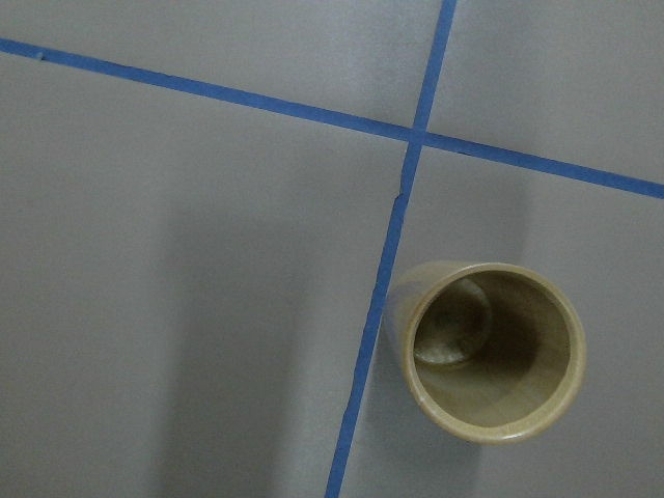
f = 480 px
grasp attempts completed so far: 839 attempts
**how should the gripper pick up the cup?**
pinch it gently by the rim, with one finger inside and one outside.

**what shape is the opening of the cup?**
round, like a circle

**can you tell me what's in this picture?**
a glossy tan cup standing open end up on a plain grey surface with crossing strips of blue tape.

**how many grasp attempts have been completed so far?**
839 grasp attempts have been completed so far.

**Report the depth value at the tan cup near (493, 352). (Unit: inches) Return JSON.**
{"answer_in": 13}

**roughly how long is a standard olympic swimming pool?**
50 metres

